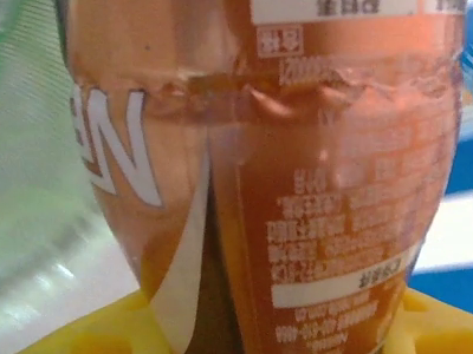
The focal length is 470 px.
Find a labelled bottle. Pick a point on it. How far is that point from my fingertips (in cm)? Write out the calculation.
Where the fingertips would meet: pixel (281, 308), depth: about 9.4 cm
Labelled bottle: pixel (261, 6), depth: about 5.2 cm
Ahead = object depth - fingertip depth = 5.2 - 9.4 = -4.2 cm
Right of the fingertips: about -0.3 cm
Down from the fingertips: about -4.9 cm
Total distance = sqrt(ahead^2 + right^2 + down^2) = sqrt((-4.2)^2 + (-0.3)^2 + (-4.9)^2) = 6.5 cm
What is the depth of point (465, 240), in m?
0.738
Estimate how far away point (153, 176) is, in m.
0.058
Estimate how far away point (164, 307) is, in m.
0.062
